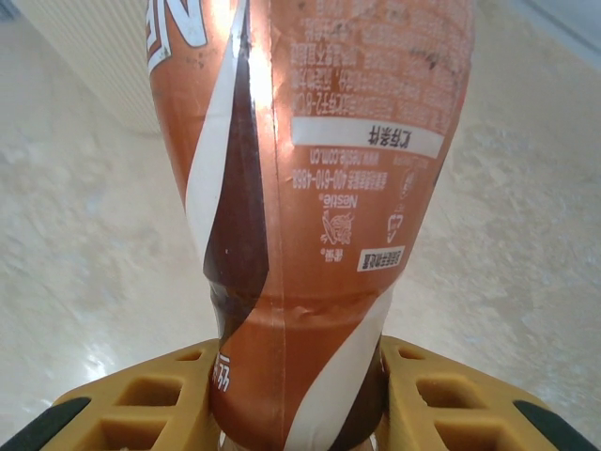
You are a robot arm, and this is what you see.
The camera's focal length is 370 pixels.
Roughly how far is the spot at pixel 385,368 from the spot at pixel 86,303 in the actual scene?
Roughly 29.9 centimetres.

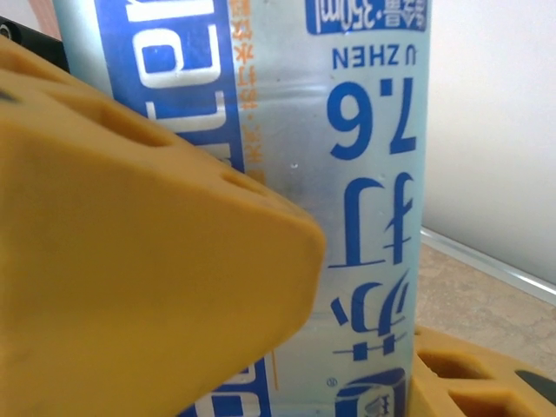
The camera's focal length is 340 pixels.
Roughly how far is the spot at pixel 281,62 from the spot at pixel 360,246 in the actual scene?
Roughly 2.9 centimetres.

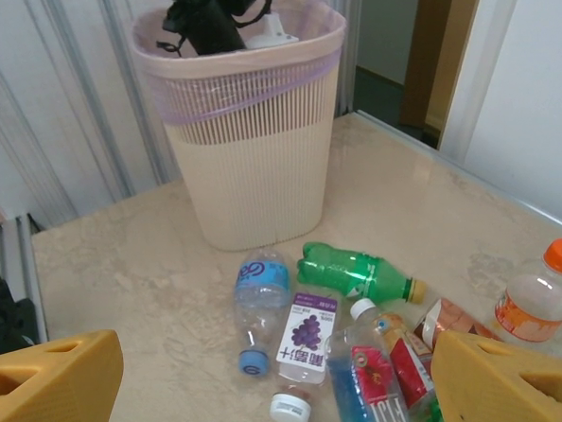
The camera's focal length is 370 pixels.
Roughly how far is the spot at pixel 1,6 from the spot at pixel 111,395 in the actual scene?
Roughly 63.4 centimetres.

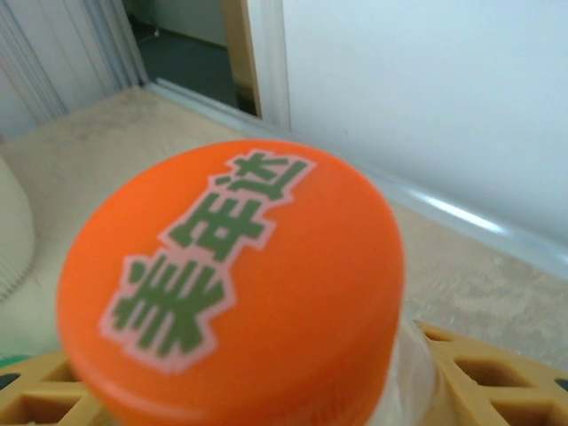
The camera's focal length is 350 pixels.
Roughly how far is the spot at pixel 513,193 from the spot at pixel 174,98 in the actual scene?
Roughly 47.8 centimetres.

